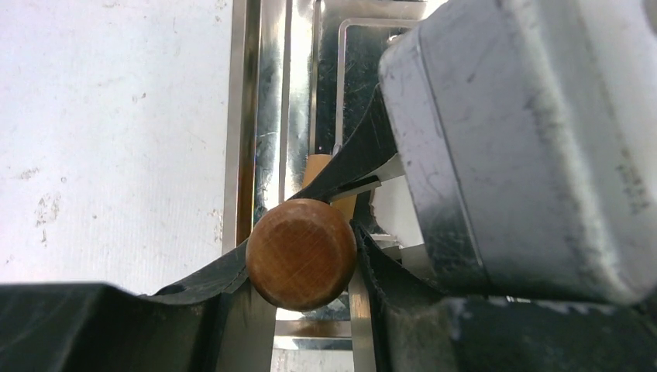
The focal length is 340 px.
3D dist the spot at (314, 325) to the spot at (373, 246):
18.1 cm
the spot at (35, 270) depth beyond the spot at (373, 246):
15.2 cm
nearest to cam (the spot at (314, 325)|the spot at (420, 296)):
the spot at (420, 296)
